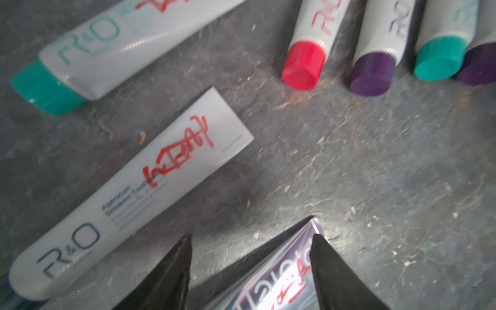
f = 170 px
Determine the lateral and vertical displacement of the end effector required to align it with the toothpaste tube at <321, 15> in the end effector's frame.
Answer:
Right by 5.0 cm, up by 11.3 cm.
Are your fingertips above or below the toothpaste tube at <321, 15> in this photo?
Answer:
Below.
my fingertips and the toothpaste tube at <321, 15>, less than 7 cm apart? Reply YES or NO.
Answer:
NO.
